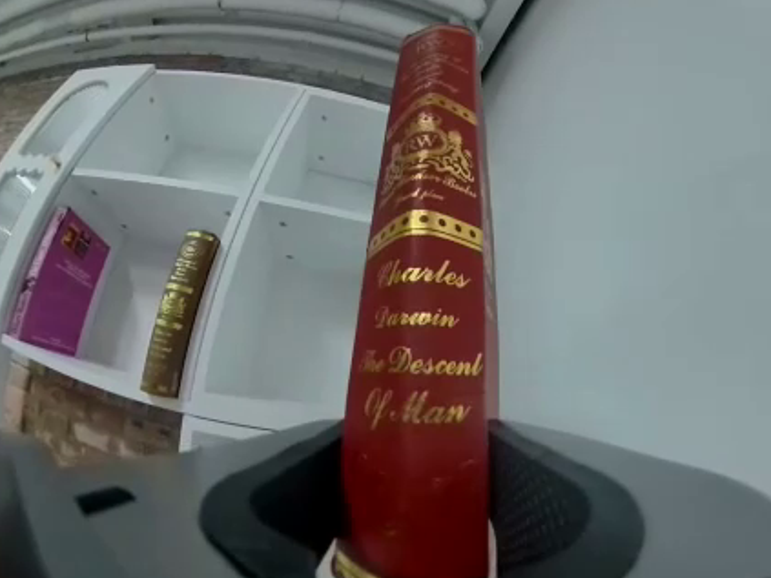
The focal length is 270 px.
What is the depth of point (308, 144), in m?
0.62
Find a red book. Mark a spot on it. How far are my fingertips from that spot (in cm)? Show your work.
Where the fingertips would meet: pixel (408, 422), depth ≈ 10.7 cm
Red book: pixel (421, 387), depth ≈ 7.2 cm
Forward = object depth - fingertip depth = 7.2 - 10.7 = -3.5 cm
Right of the fingertips ≈ 0.6 cm
Down from the fingertips ≈ -2.7 cm
Total distance = √(forward² + right² + down²) = √((-3.5)² + 0.6² + (-2.7)²) = 4.5 cm
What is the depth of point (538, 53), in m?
0.75
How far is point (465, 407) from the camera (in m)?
0.07
